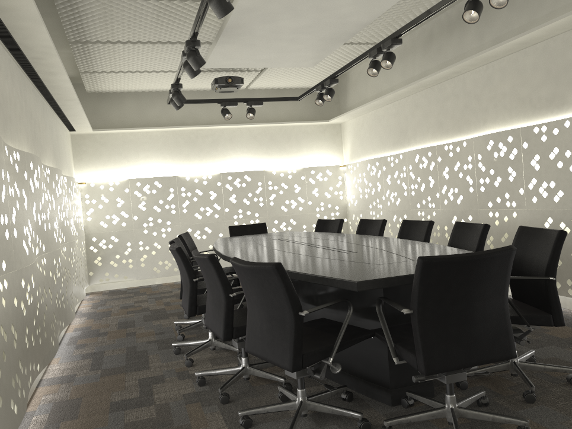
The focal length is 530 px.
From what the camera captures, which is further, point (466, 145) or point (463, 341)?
point (466, 145)

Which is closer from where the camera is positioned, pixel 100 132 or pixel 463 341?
pixel 463 341

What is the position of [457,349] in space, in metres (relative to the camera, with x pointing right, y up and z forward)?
(0.65, -0.51, 1.98)

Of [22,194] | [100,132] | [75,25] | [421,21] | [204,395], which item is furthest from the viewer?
[100,132]

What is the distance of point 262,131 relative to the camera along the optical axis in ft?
24.2

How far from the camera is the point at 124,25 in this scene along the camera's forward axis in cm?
424

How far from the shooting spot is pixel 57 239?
158 inches

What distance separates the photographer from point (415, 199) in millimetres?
5781

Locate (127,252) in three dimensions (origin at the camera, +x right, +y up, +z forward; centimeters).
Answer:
(-207, -49, 687)

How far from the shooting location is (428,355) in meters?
1.95

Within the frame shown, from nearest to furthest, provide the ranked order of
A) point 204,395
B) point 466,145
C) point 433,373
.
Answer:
point 433,373 → point 204,395 → point 466,145

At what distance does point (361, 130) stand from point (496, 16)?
2.81m

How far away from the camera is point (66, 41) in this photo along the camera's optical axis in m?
5.03

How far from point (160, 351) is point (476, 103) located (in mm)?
3425

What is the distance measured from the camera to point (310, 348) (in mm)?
2180

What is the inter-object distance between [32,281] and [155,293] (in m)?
3.34

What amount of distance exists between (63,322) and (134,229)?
266 centimetres

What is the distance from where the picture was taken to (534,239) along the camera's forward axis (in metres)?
2.66

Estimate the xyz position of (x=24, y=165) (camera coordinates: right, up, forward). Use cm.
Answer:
(-154, 29, 310)

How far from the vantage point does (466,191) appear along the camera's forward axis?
488 centimetres

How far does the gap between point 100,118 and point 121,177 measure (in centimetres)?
79

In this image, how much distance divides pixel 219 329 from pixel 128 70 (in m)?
3.92

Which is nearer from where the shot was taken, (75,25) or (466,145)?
(75,25)
